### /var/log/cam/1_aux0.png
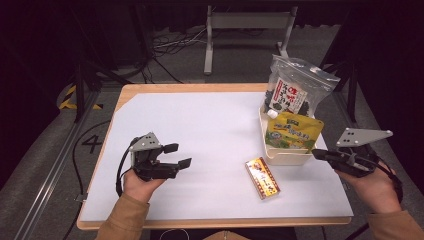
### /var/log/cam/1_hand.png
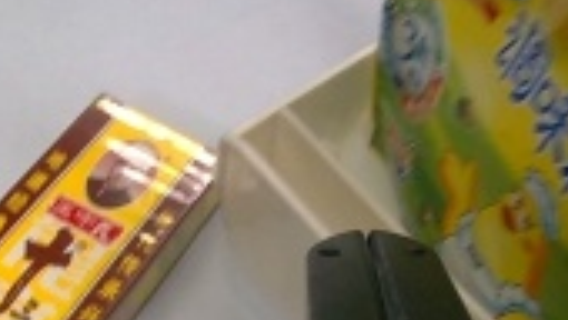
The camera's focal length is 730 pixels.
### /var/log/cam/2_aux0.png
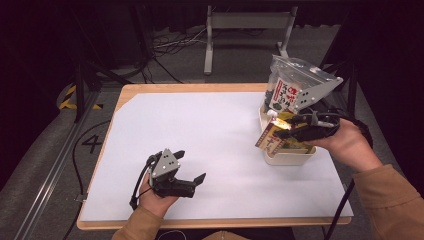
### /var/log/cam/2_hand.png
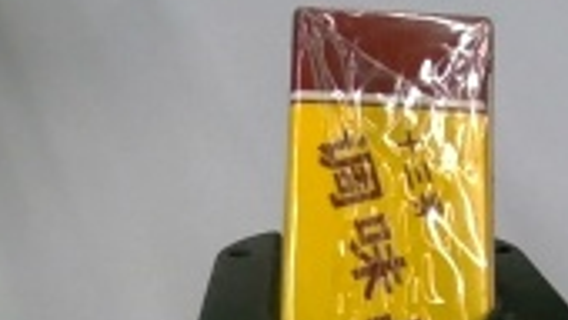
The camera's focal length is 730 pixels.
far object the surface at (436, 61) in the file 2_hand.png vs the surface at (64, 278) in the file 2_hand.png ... surface at (64, 278) in the file 2_hand.png
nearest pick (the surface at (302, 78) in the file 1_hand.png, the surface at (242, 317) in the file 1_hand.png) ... surface at (242, 317) in the file 1_hand.png
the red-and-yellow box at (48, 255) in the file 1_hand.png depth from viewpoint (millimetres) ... 248
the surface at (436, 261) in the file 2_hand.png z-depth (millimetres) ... 88
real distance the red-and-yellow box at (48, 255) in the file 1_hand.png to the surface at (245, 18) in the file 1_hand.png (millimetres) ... 158
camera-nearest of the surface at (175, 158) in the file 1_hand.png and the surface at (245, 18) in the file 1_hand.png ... surface at (175, 158) in the file 1_hand.png
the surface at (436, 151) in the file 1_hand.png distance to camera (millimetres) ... 221
